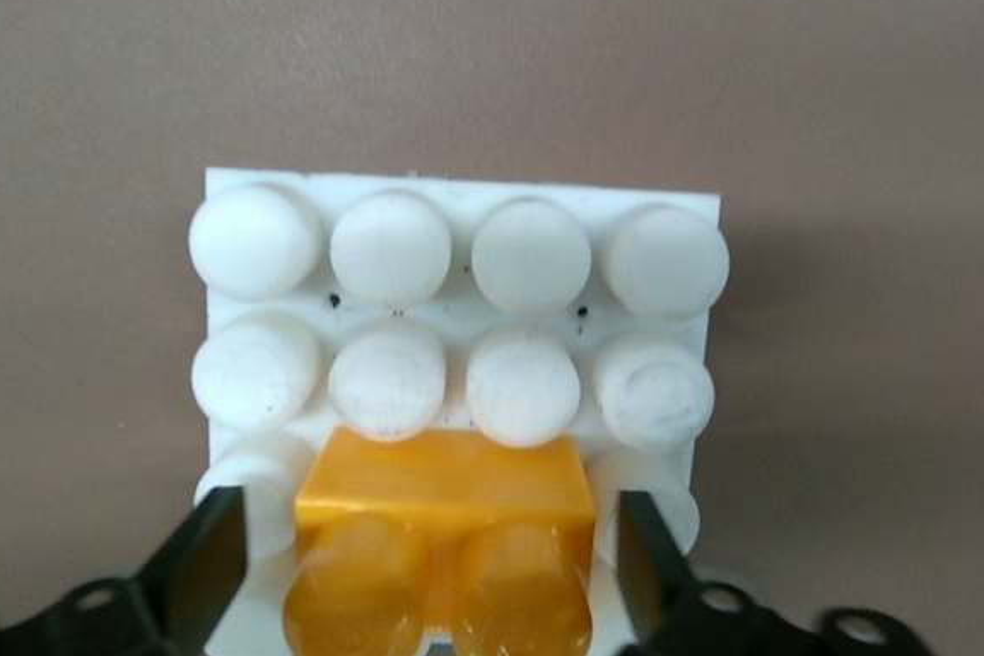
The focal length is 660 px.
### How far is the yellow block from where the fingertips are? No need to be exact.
About 3 cm from the yellow block.

